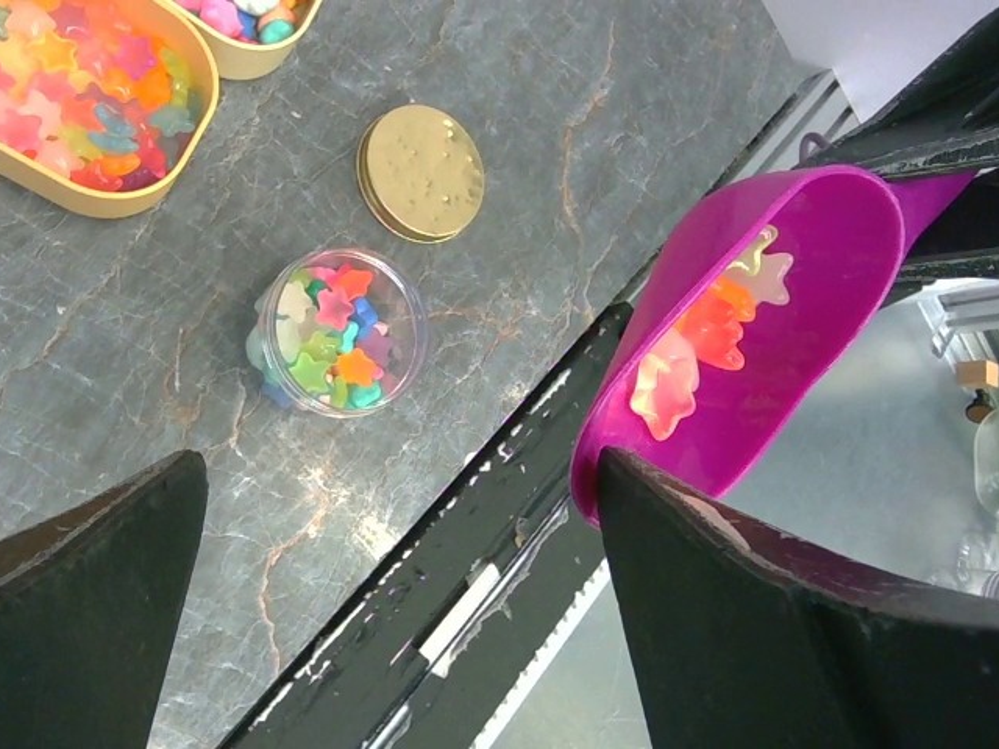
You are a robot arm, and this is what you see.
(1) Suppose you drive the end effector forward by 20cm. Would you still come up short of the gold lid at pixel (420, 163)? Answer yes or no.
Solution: Yes.
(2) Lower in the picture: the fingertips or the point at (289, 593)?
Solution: The point at (289, 593).
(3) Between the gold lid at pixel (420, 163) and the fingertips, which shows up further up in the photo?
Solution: The gold lid at pixel (420, 163).
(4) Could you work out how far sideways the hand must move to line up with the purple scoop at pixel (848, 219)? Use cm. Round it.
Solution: 12 to the right
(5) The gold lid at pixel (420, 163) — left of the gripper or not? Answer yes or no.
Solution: No.
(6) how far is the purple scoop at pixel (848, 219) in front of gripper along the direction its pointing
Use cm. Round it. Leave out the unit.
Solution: 6
